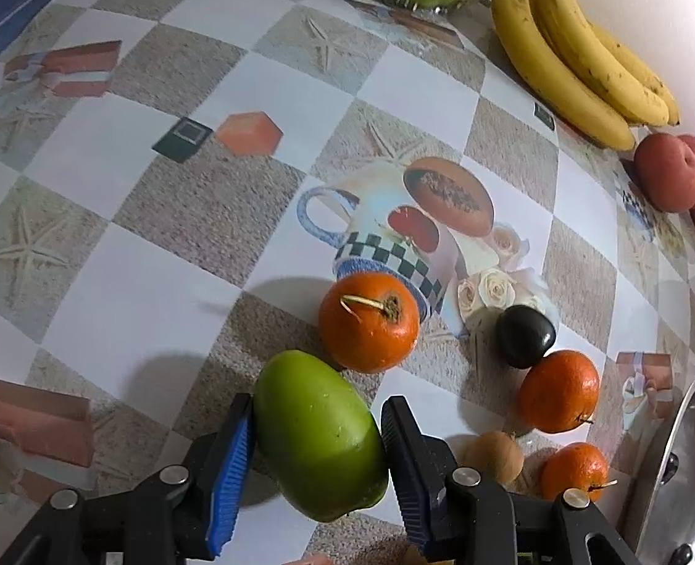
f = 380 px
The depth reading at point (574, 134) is 24.7 centimetres.
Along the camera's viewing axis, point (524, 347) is 15.4 centimetres out.
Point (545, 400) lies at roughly 14.0 centimetres from the camera.
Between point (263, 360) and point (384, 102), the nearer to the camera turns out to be point (263, 360).
